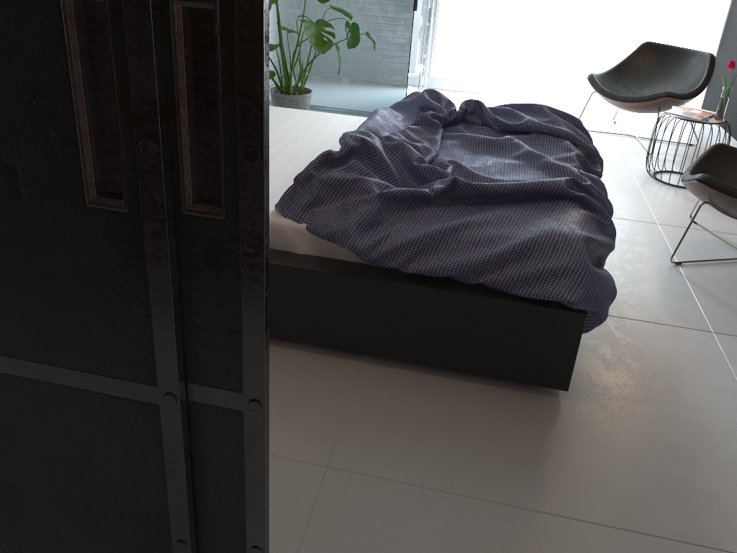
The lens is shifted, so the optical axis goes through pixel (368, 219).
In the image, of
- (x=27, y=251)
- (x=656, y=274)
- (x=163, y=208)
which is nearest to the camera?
(x=163, y=208)

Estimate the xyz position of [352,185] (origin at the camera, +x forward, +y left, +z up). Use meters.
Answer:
(2.20, 0.06, 0.12)

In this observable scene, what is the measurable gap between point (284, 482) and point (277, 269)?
68 centimetres

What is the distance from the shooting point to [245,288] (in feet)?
2.90

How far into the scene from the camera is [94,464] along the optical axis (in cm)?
106

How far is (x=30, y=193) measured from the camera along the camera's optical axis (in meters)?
0.87

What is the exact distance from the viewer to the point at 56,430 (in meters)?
1.05

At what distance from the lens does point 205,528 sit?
1105 mm

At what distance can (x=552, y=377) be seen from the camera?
6.80ft

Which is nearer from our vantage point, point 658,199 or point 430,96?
point 430,96

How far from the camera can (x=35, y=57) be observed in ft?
2.58

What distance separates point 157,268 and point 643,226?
313cm

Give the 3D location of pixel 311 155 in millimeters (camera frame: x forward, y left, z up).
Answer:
(2820, 254, 283)

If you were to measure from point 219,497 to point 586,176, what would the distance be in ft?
6.28

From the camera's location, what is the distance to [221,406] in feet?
3.22

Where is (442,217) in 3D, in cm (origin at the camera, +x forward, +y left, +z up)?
(219, -25, 1)

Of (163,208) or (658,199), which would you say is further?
(658,199)

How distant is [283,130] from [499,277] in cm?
153

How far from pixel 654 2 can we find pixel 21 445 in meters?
5.77

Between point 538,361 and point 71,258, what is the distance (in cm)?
156

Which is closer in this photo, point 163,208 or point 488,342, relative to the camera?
point 163,208

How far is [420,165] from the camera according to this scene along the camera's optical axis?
241 centimetres

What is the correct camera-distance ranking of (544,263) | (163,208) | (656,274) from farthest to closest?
(656,274) > (544,263) > (163,208)
